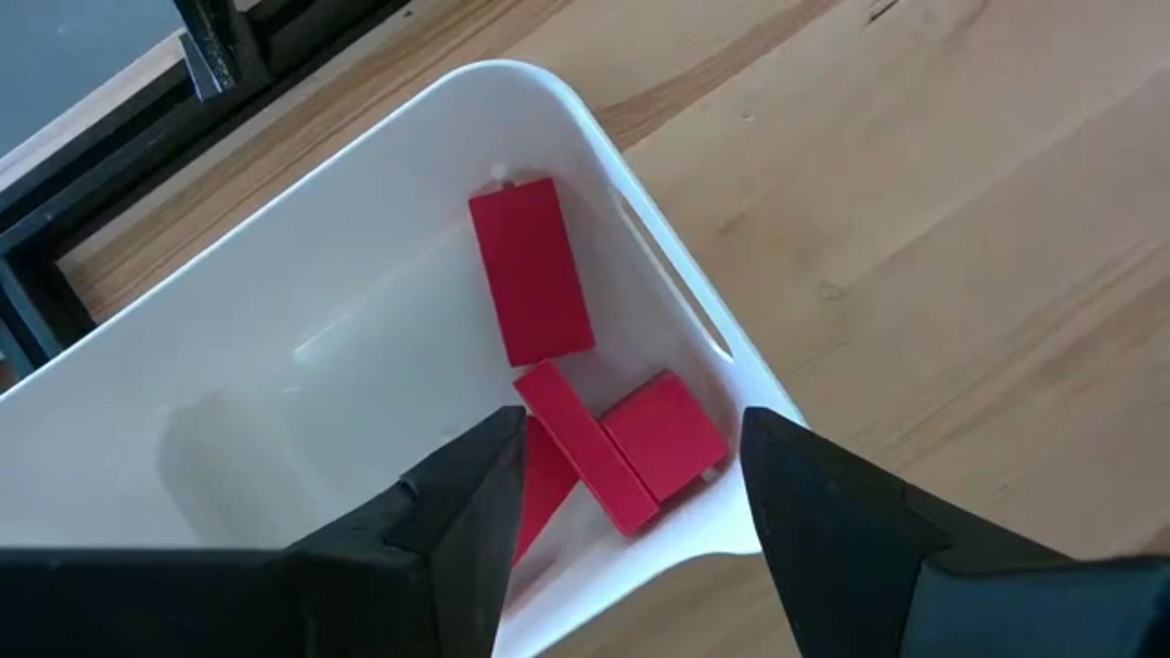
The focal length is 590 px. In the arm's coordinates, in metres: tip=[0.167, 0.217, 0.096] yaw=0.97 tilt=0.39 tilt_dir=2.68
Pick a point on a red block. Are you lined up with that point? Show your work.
Red block: pixel (542, 317)
Where the gripper would land: (635, 401)
Gap right in the image ≈ -0.032 m
Gap up in the image ≈ 0.029 m
Image right, in the arm's axes = (cos(yaw), sin(yaw)) = (cos(0.97), sin(0.97)) = (0.565, 0.825)
Image up, in the arm's axes = (-sin(yaw), cos(yaw)) = (-0.825, 0.565)
Move = gap right × image right + gap up × image up = -0.032 × (0.565, 0.825) + 0.029 × (-0.825, 0.565) = (-0.042, -0.010) m
New position = tip + move = (0.167, 0.217) + (-0.042, -0.010) = (0.125, 0.207) m
Length of the move = √((-0.042)² + (-0.010)²) = 0.043 m
Lined up (within 0.02 m)? 0.043 ≥ 0.02, so no
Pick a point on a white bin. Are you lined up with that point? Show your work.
White bin: pixel (249, 403)
Where the gripper would land: (635, 401)
Gap right in the image ≈ -0.146 m
Gap up in the image ≈ -0.002 m
Image right, in the arm's axes = (cos(yaw), sin(yaw)) = (cos(0.97), sin(0.97)) = (0.565, 0.825)
Image up, in the arm's axes = (-sin(yaw), cos(yaw)) = (-0.825, 0.565)
Move = gap right × image right + gap up × image up = -0.146 × (0.565, 0.825) + (-0.002) × (-0.825, 0.565) = (-0.081, -0.122) m
New position = tip + move = (0.167, 0.217) + (-0.081, -0.122) = (0.086, 0.095) m
Length of the move = √((-0.081)² + (-0.122)²) = 0.146 m
Lined up (within 0.02 m)? 0.146 ≥ 0.02, so no
